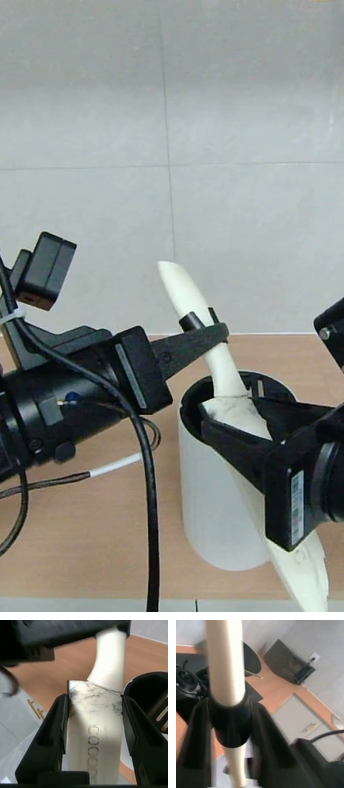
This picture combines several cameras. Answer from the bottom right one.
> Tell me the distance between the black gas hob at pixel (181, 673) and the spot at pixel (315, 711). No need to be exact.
Roughly 1.1 m.
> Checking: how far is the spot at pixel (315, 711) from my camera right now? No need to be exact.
Roughly 1.5 m from the viewpoint.
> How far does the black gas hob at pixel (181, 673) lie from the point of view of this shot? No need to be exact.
Somewhere near 0.7 m.
